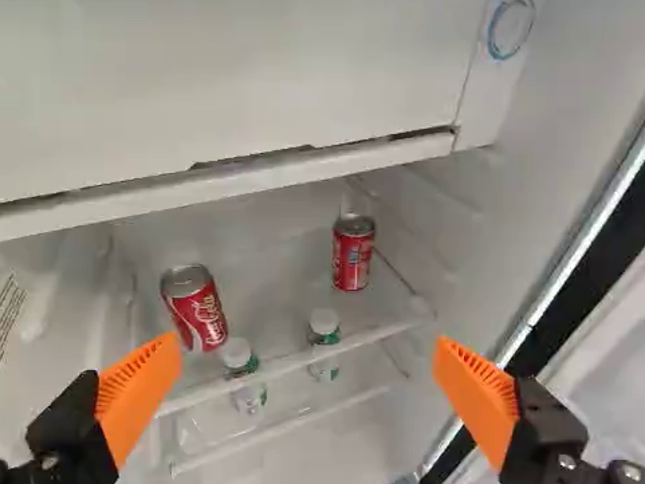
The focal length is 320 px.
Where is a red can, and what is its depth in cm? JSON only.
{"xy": [188, 292], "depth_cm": 34.1}
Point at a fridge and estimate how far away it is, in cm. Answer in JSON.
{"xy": [105, 111], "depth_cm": 16.3}
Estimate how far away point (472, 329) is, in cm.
38.0
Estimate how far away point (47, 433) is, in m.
0.101
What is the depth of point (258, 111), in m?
0.193
